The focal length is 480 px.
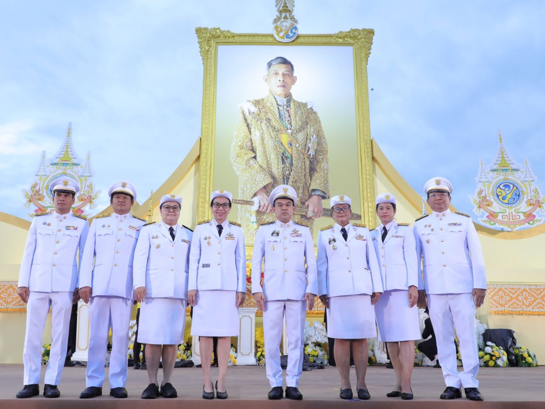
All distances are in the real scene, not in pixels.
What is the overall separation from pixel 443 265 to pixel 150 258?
84.2 inches

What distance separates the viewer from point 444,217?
364 cm

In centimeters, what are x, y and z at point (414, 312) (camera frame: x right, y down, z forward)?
(104, 79, 353)

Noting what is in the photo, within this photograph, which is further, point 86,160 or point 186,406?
point 86,160

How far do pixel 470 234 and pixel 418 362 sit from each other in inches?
161

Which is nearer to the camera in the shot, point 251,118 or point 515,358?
point 515,358

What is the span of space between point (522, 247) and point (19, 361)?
8.68 meters

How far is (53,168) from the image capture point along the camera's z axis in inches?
343

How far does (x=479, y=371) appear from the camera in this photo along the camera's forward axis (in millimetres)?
6083

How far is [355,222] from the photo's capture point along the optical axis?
8629 millimetres

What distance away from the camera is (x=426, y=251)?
142 inches

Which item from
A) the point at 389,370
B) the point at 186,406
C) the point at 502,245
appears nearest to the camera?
the point at 186,406

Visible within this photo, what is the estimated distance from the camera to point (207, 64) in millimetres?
9418

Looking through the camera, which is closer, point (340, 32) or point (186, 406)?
point (186, 406)

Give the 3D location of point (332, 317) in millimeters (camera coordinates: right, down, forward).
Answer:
(435, 817, 3460)

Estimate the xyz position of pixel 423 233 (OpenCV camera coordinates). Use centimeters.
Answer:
(116, 22, 368)

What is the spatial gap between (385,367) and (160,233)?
14.5 ft

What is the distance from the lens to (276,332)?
336 cm

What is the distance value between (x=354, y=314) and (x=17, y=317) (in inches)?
233

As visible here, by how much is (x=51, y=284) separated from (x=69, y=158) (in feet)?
19.9

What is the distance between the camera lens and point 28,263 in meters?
3.47

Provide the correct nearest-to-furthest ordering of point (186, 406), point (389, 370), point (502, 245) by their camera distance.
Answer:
1. point (186, 406)
2. point (389, 370)
3. point (502, 245)

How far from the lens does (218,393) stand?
3.13 meters
